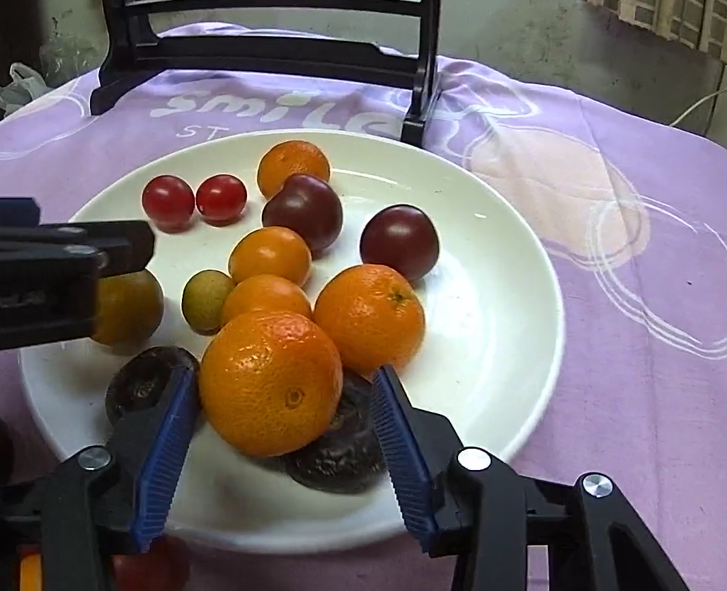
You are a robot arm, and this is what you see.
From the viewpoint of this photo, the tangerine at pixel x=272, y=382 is 11.5 centimeters away.
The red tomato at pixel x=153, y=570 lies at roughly 10.9 centimeters from the camera.
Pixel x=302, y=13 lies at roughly 88.8 centimeters from the camera.
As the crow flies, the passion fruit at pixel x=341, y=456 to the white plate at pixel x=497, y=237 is 14.7 centimeters.
